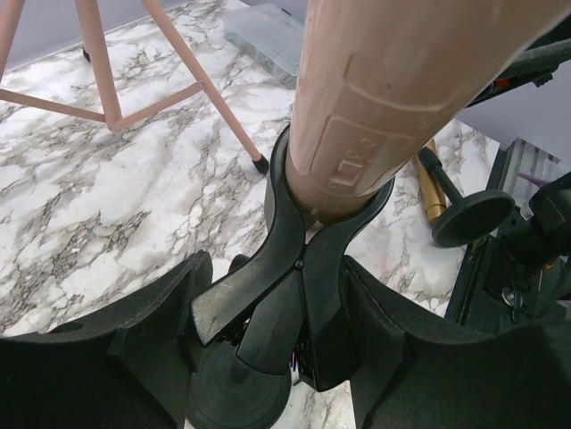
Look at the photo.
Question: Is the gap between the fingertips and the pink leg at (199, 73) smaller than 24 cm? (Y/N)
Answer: N.

